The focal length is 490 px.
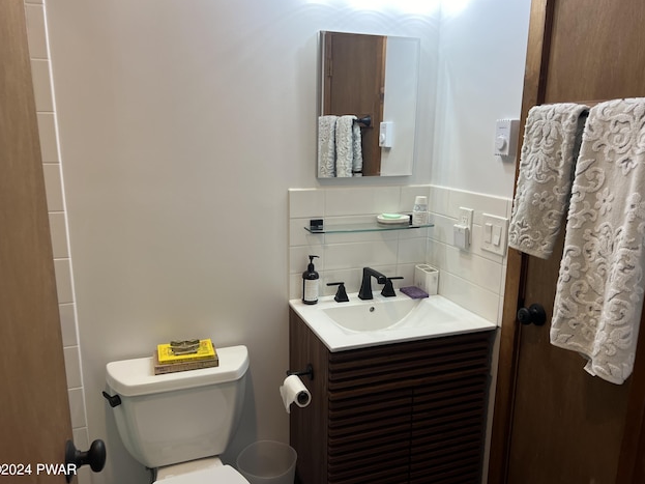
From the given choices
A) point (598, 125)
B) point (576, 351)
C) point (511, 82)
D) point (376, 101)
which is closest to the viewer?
point (598, 125)

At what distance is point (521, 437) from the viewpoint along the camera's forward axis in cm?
165

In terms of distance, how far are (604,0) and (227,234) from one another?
1378 mm

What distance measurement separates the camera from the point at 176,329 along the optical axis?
1879 mm

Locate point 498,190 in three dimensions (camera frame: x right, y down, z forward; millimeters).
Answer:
(613, -180, 1704)

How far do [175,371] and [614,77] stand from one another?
1.59 metres

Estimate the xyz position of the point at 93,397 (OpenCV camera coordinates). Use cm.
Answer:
(-85, 58, 181)

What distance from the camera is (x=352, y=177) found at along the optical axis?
6.54 feet

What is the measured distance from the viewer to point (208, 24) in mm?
1697

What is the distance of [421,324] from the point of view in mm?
1959

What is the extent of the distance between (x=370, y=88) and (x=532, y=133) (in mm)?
777

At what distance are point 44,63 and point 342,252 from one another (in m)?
1.23

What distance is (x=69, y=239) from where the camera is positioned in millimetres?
1678

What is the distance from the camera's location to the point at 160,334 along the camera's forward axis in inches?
73.3

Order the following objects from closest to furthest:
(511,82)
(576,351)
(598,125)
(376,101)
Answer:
(598,125) → (576,351) → (511,82) → (376,101)

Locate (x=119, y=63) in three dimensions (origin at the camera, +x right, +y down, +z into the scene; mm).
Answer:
(-676, -593, 1627)

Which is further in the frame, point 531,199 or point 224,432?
point 224,432

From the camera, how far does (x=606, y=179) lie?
112cm

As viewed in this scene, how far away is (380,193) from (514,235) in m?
0.74

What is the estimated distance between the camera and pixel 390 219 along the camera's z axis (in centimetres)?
202

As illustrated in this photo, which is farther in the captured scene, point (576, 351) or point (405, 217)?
point (405, 217)

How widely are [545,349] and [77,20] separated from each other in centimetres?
180

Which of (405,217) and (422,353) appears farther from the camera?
(405,217)
